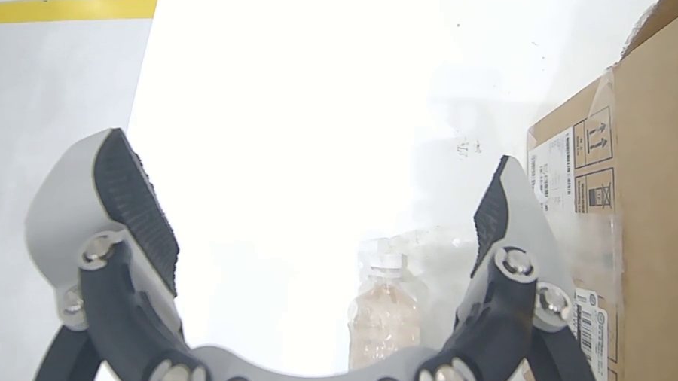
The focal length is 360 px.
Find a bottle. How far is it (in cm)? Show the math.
Position in the image: (385, 316)
Edge pixels: (351, 311), (420, 312)
Size in pixels = √((420 - 351)² + (312 - 311)²) = 69 px
Actual size ≈ 6.3 cm
Distance from the camera = focal length × actual size / size in pixels = 360 × 6.3 / 69 = 32.9 cm
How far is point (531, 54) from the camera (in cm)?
39.0
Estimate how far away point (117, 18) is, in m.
1.283
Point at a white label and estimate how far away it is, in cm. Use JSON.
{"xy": [552, 159], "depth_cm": 29.2}
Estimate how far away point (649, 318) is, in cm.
16.3
